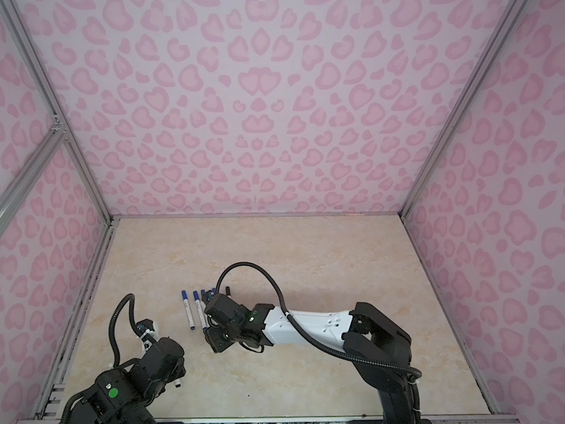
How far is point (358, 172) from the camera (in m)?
1.129
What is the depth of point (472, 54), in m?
0.831
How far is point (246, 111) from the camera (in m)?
0.952
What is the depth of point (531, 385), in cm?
74.9
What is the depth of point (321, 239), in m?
1.156
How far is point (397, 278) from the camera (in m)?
1.047
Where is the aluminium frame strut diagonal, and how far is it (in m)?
(57, 135), 0.901 m
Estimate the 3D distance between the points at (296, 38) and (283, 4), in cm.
8.1
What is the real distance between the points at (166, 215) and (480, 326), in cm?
111.4
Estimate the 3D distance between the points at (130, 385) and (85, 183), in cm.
80.5
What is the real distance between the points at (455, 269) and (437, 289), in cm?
9.7
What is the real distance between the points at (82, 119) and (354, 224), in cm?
100.8
